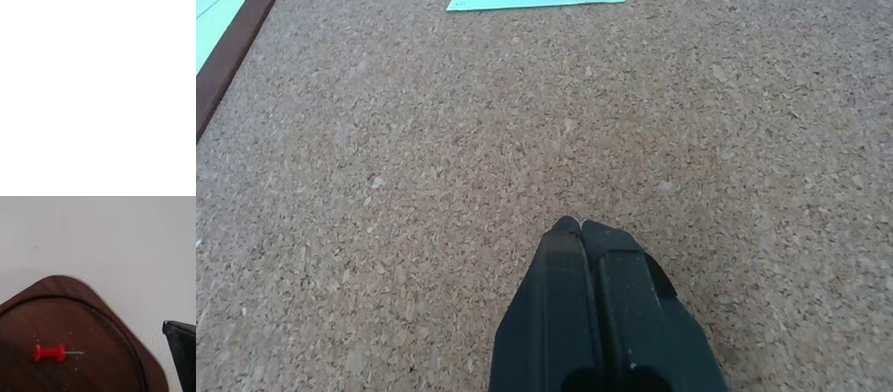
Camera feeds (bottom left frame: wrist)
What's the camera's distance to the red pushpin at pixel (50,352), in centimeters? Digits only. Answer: 12.6
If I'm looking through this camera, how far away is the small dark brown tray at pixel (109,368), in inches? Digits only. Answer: 5.4
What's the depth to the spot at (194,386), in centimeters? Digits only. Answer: 8.7
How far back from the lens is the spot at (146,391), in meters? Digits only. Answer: 0.140
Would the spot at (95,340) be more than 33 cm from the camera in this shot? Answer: Nope.
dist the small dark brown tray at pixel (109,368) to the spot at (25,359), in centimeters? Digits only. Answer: 4.4
